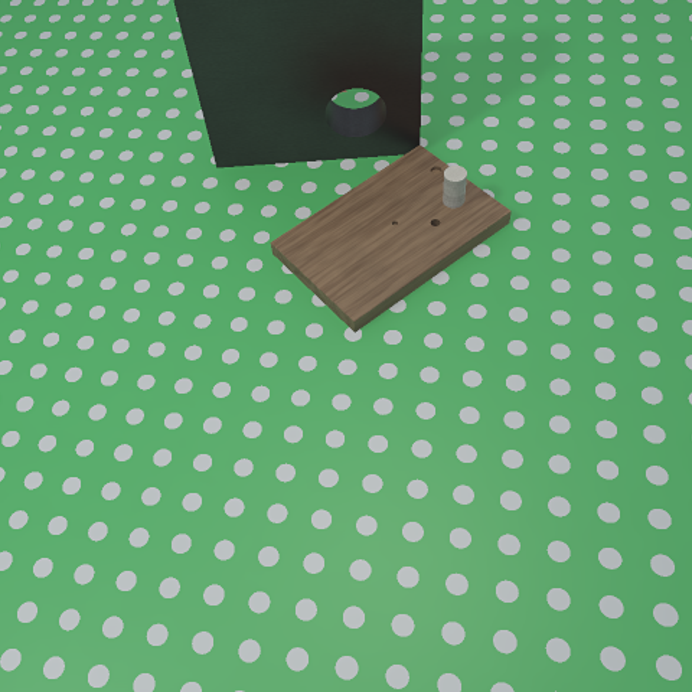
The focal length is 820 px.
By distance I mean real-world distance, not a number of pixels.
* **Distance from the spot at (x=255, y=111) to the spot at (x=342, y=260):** 5.9 inches
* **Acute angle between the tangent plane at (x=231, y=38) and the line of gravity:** 0 deg
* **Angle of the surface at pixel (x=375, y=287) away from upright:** 90 deg
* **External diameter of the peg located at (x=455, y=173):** 0.7 inches
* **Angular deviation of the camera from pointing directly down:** 34 deg
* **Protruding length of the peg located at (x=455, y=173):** 1.1 inches
